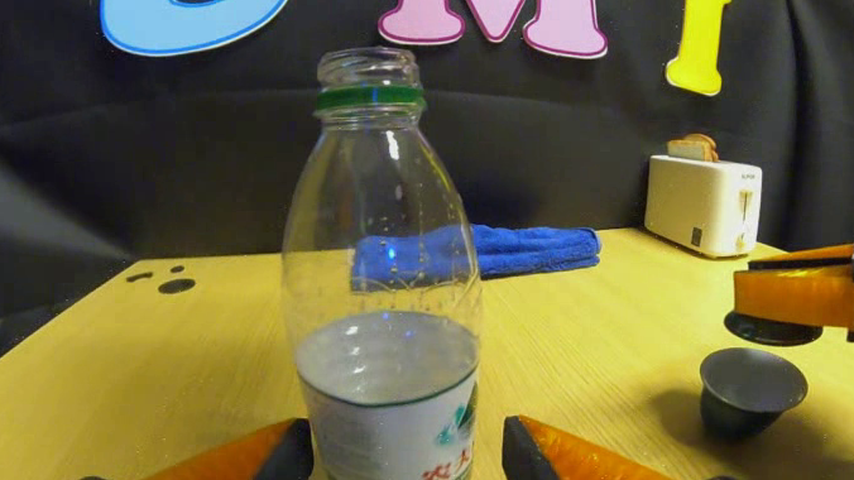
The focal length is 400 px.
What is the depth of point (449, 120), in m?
0.516
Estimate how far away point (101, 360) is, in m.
0.284
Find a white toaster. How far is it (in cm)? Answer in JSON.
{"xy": [704, 196], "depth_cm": 49.2}
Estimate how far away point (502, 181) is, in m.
0.568
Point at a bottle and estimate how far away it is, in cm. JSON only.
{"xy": [378, 255], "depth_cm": 9.9}
